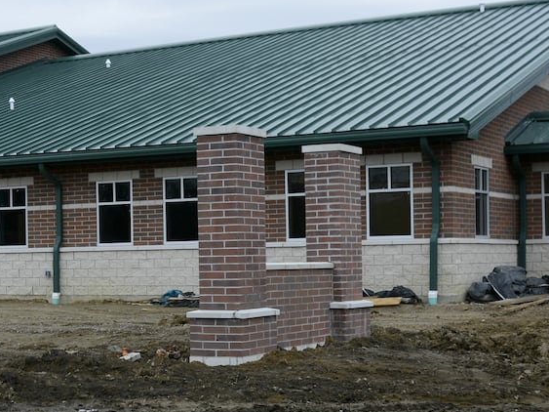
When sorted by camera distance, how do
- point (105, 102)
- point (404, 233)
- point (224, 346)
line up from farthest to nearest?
point (105, 102) > point (404, 233) > point (224, 346)

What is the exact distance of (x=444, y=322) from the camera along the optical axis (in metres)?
17.6

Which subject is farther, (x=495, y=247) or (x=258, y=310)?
(x=495, y=247)

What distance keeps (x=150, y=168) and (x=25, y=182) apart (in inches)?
131

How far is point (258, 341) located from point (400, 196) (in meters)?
11.4

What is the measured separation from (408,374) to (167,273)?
13020mm

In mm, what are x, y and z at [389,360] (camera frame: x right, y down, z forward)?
(1237, 1683, 12337)

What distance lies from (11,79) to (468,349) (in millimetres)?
25323

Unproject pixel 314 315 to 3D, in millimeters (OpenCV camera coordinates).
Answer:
(454, 1271, 13050)

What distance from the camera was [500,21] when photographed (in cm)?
2943

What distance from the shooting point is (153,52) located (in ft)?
114

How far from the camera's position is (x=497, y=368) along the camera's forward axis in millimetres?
12144

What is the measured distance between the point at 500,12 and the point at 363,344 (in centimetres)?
1923

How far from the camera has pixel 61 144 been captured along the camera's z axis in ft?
81.5

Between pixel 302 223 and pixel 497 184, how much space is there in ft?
14.4

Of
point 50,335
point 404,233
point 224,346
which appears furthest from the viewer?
point 404,233

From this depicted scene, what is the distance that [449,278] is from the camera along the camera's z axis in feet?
73.0

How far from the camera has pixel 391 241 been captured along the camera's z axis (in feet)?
74.2

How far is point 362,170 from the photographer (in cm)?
2292

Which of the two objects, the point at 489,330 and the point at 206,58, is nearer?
the point at 489,330

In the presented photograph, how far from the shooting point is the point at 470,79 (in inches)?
944

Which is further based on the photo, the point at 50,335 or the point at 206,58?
the point at 206,58

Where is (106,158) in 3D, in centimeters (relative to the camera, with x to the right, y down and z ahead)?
(-362, -103, 2395)
